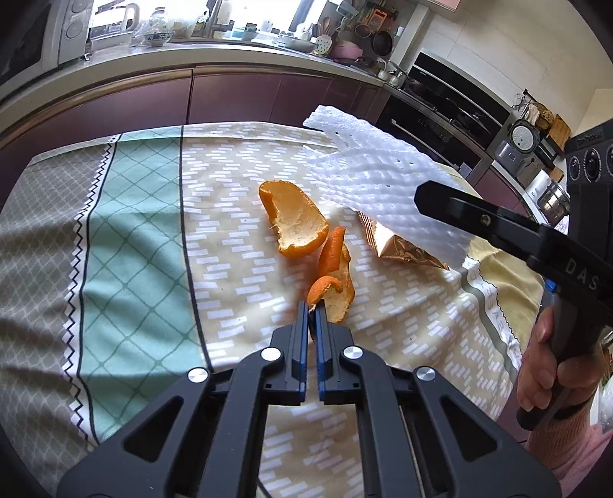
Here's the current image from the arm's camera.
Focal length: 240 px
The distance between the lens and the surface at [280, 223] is 18 cm.
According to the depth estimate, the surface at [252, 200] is 21 cm from the camera.
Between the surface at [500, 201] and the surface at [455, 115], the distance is 67 cm.
